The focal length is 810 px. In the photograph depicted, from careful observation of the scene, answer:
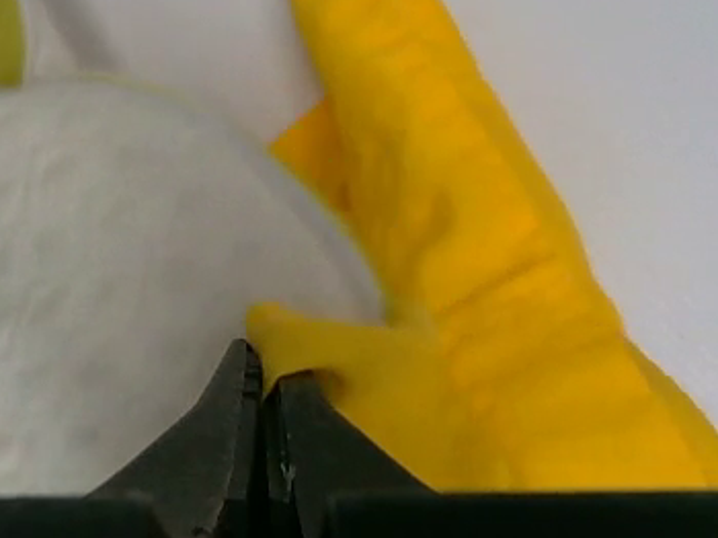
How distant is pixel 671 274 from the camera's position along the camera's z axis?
0.349m

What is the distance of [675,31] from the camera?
361mm

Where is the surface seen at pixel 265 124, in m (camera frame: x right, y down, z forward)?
(-0.042, -0.064, 0.353)

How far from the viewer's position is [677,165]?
355 millimetres

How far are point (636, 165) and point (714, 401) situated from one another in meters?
0.101

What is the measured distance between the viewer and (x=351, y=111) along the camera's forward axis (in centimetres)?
31.5

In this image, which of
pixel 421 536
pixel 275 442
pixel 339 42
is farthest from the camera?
pixel 339 42

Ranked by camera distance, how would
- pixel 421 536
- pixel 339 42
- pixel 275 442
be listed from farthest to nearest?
1. pixel 339 42
2. pixel 275 442
3. pixel 421 536

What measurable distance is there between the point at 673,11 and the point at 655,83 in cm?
3.4

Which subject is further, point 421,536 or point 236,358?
point 236,358

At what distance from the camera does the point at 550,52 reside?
360 millimetres

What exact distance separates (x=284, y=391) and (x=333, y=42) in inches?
9.23

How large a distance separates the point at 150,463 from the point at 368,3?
10.68 inches

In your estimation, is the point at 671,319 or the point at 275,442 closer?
the point at 275,442

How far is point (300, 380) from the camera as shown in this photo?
0.400 feet

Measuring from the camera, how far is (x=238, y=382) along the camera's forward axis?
119mm

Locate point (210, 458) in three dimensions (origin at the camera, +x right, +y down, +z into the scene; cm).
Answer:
(-1.7, 2.1, 9.0)

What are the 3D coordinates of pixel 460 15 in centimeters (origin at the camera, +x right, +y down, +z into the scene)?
(4.5, -11.3, 36.1)

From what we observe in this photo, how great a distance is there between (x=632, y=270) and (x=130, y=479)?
0.982ft

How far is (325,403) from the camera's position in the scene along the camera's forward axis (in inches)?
4.41

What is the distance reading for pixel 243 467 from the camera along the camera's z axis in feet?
0.291

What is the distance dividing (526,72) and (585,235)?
7.5 cm

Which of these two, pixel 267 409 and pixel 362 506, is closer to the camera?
pixel 362 506
